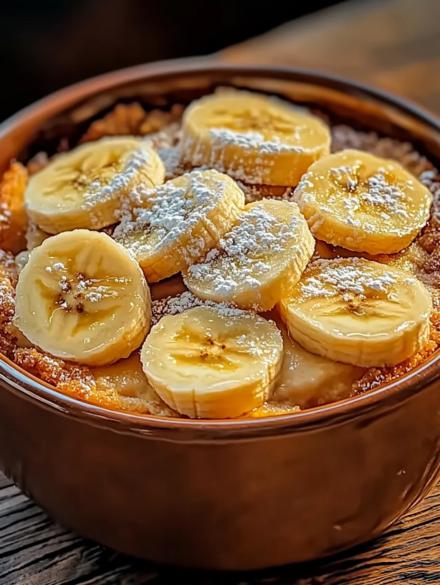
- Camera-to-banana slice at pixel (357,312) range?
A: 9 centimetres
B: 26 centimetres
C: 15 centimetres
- B
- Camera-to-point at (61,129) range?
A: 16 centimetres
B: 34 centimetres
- B
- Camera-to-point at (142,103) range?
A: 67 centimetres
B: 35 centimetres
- B
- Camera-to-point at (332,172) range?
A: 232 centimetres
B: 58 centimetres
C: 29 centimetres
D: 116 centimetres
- C
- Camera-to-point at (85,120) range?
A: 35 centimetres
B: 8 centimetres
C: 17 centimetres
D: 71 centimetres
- A
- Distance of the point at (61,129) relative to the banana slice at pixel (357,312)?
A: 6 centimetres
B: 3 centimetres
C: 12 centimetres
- C
